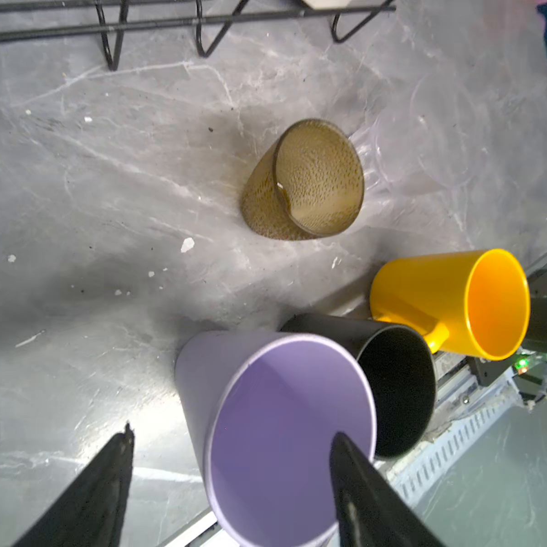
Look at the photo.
Would a sideways shift to the camera's left take the gripper toward or away from the yellow mug near (447, 303)? Answer: away from
If you had to point to where the yellow mug near (447, 303) is, would you point left or right of centre? Answer: right
Should a person facing the camera turn left to look at the black mug near (394, 379)? Answer: yes
